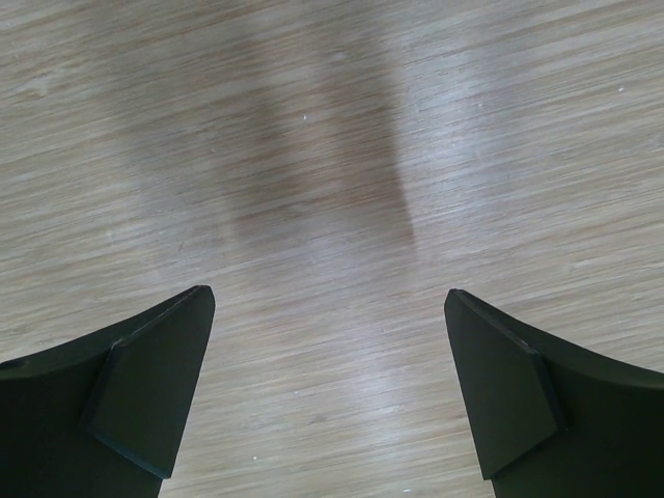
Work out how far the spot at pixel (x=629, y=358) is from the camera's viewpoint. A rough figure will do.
about 21 cm
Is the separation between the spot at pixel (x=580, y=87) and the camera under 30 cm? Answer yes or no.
yes
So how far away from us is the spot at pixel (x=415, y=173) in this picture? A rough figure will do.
about 16 cm
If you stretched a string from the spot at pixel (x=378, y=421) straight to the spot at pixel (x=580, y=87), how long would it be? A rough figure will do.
about 19 cm
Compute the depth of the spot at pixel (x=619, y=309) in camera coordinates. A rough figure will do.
about 20 cm
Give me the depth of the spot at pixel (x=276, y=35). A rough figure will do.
about 13 cm
